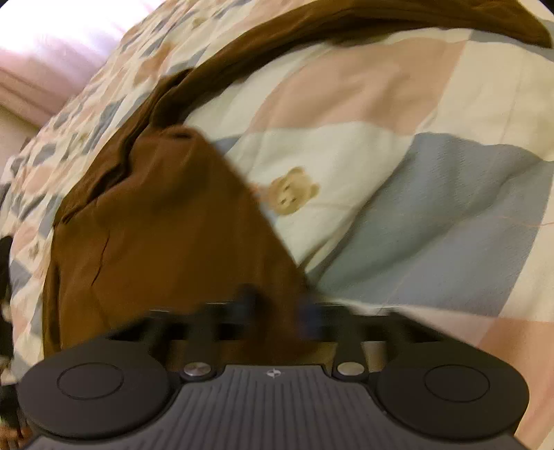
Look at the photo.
Quick check: how far is the patchwork quilt at (433, 208) from the brown garment at (166, 242)? Reply in plain English. -> Looks like 0.199 m.
Roughly how far is the spot at (93, 252) from the spot at (141, 225) in the actual scene? Reply in plain English. -> Estimated: 0.119 m.
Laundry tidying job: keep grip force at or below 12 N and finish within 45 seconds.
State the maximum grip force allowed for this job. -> The maximum grip force allowed is 12 N.
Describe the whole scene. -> A brown garment lies on a patterned cover with patches of white, grey and peach. A long strip of brown fabric reaches toward the upper right. The dark gripper is in the foreground at the bottom of the view.
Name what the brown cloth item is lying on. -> A patterned bedcover
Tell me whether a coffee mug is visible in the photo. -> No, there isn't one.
